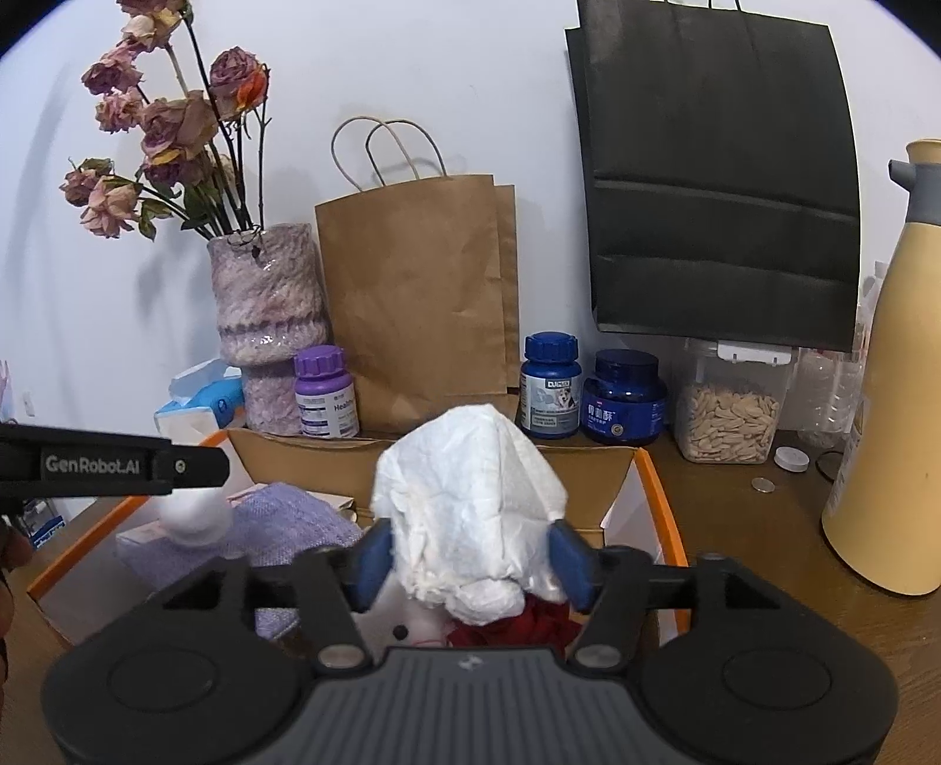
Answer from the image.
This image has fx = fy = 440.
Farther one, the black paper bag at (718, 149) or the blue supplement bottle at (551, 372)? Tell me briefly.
The blue supplement bottle is more distant.
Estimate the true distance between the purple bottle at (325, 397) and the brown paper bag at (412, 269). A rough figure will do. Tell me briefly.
approx 15 cm
